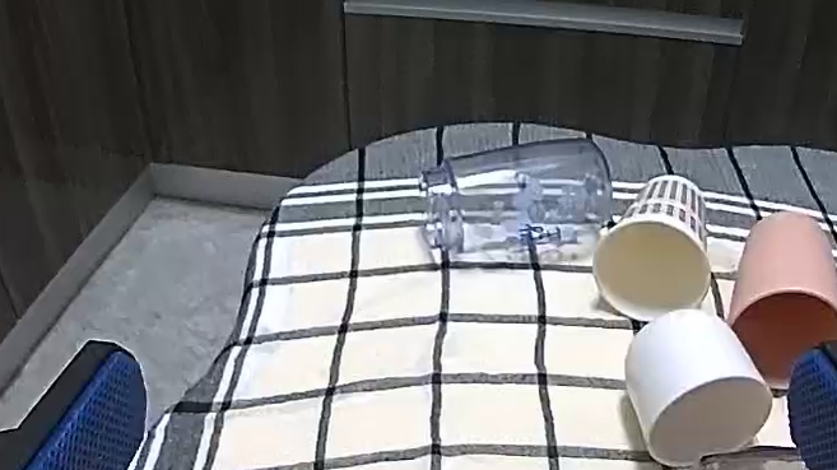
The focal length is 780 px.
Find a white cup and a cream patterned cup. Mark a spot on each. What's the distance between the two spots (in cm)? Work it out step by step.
White cup: at (693, 390), depth ≈ 35.4 cm
Cream patterned cup: at (655, 250), depth ≈ 46.9 cm
Gap across the image ≈ 5.2 cm
Depth gap = 46.9 − 35.4 = 11.5 cm
Straight-line distance = √(gap across the image² + depth gap²) = √(5.2² + 11.5²) = 12.6 cm
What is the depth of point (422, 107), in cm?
123.6
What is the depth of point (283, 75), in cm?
124.9
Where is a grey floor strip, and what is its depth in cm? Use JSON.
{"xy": [145, 282], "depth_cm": 122.1}
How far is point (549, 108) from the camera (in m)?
1.207
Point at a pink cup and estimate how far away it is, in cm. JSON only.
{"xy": [789, 301], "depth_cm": 43.2}
